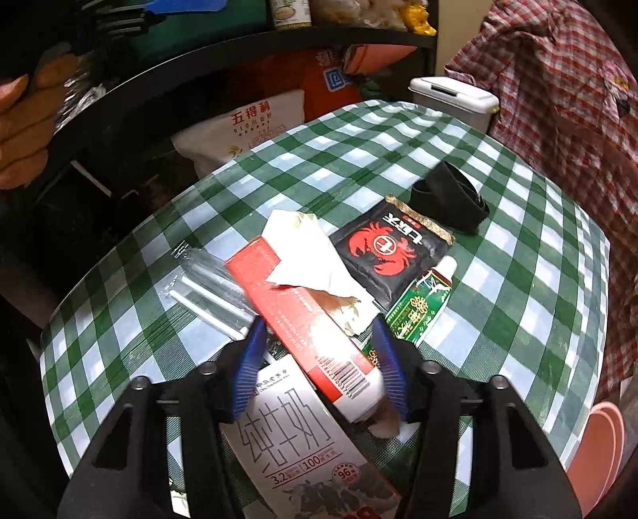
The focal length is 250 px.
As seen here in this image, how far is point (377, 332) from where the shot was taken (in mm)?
111

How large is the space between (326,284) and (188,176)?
37.6 cm

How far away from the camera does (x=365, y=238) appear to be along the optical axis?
7.12 inches

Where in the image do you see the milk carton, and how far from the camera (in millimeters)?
[303, 451], 77 millimeters

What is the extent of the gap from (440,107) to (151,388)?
62.3 cm

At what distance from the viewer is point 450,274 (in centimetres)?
15.1

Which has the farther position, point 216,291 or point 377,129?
point 377,129

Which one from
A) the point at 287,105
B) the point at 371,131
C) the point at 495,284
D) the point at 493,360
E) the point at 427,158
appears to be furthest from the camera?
the point at 287,105

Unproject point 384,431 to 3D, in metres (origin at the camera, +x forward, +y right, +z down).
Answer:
(0.103, 0.035, 0.089)

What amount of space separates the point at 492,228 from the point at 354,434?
20.4cm

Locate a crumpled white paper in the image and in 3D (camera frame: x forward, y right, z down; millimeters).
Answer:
(307, 264), at (126, -6, 1)

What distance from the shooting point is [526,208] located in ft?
0.650

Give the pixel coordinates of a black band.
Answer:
(451, 200)

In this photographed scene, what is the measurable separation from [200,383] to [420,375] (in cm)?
7.6

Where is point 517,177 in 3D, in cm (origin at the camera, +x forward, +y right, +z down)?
(23.3, 26.7, -11.3)

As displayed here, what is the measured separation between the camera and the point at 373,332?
4.58 inches

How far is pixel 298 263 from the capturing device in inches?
4.92

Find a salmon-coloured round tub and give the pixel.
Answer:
(598,455)

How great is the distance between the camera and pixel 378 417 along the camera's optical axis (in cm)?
10.3

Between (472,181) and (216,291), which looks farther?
(472,181)

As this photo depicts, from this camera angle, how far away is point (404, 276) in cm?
16.0
